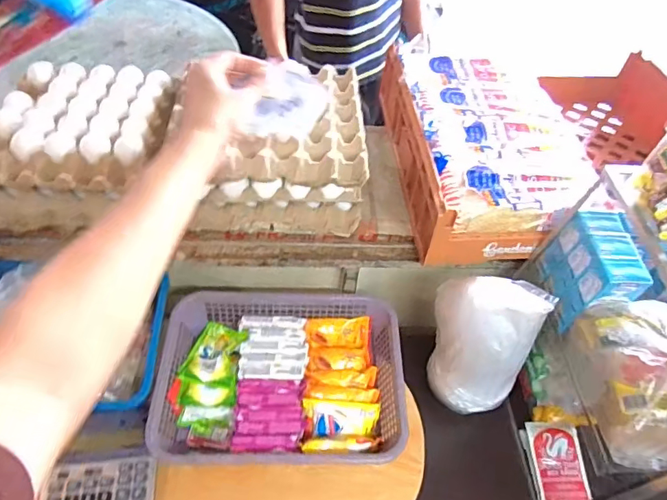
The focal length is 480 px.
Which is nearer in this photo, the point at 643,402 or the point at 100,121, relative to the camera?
the point at 643,402

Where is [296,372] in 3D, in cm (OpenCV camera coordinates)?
(-5.6, 18.6, 73.4)

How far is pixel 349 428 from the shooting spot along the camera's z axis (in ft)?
2.328

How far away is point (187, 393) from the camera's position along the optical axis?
71.8 centimetres

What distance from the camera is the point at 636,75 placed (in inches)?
41.32

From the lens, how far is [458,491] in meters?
0.792

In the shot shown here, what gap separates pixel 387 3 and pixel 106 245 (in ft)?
3.619

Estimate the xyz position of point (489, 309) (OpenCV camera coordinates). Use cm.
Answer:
(20.4, 7.8, 63.4)

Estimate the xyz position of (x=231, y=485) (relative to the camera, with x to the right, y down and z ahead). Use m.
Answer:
(-0.141, 0.323, 0.665)

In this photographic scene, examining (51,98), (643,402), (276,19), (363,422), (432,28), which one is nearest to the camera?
(643,402)

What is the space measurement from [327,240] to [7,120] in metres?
0.521

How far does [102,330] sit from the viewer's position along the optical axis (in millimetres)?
338

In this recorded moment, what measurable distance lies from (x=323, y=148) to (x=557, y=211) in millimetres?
351

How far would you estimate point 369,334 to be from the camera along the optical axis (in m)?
0.809

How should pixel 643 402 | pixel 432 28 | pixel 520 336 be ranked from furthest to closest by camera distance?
pixel 432 28 → pixel 520 336 → pixel 643 402

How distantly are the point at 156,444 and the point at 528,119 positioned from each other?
2.544 ft

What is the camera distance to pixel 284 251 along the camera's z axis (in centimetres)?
79.1

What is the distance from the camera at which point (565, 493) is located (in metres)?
0.706

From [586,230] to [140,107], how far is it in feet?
2.229

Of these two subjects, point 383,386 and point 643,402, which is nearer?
point 643,402

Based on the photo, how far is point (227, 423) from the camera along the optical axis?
718 millimetres

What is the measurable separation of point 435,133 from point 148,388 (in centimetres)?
56.2

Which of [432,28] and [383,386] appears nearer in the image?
[383,386]
